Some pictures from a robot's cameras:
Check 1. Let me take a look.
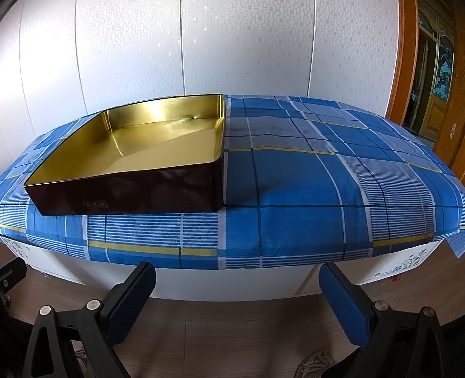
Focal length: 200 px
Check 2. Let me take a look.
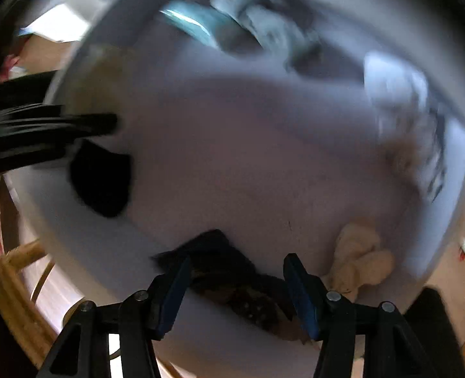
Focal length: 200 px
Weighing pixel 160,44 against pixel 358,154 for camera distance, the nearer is pixel 358,154.
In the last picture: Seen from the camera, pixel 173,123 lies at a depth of 21 cm.
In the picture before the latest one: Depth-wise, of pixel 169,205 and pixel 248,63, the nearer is pixel 169,205.
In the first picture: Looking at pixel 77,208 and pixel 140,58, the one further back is pixel 140,58.
